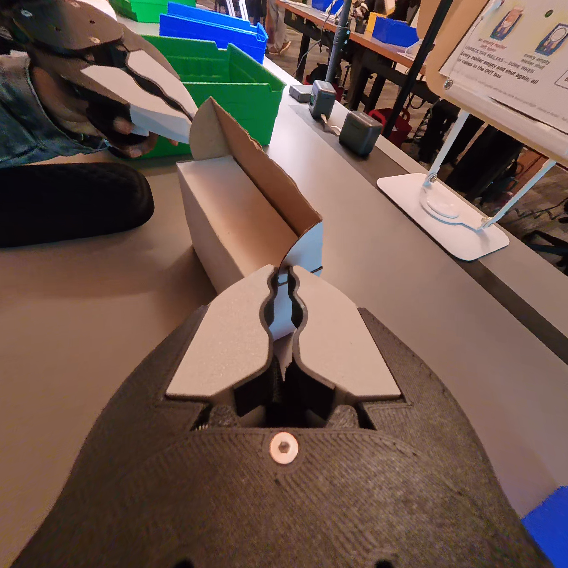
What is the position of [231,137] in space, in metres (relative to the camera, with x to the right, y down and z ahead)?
(-0.044, -0.122, 0.198)

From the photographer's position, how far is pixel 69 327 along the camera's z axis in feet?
0.697

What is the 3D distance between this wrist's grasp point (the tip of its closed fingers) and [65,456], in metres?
0.198

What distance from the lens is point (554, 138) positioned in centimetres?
27.5

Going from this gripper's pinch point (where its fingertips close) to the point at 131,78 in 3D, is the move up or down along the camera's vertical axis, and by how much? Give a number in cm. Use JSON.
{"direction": "up", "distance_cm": 15.8}

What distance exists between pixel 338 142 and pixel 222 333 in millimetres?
601

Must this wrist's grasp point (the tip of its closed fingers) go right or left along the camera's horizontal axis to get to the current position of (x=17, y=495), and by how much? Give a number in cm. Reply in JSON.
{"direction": "left", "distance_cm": 16.7}

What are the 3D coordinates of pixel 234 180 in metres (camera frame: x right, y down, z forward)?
(-0.042, -0.088, 0.201)

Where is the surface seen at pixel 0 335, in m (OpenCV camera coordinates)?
(-0.237, 0.043, 0.199)

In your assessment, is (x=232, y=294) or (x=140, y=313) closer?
(x=232, y=294)

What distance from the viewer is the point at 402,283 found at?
1.058 feet

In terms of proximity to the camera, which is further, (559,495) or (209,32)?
(209,32)

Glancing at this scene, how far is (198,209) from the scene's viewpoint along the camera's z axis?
19.3cm

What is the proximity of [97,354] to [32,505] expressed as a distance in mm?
96

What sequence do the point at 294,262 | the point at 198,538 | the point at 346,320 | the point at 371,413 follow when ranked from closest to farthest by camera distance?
the point at 198,538, the point at 371,413, the point at 346,320, the point at 294,262

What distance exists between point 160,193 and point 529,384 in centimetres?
51.4

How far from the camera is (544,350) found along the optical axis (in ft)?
0.983

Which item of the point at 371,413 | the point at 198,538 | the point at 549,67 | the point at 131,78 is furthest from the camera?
the point at 549,67

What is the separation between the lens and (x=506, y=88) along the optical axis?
311mm

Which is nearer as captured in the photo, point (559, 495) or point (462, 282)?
point (559, 495)

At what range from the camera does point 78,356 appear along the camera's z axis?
0.201m

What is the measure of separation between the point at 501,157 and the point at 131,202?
6.853 ft

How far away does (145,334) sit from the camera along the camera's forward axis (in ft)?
0.725

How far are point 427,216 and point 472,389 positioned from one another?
0.972 ft

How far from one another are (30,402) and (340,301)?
0.787 feet

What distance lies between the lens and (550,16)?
277mm

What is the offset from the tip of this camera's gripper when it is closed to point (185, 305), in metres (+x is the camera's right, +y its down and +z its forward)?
(-0.101, 0.030, 0.101)
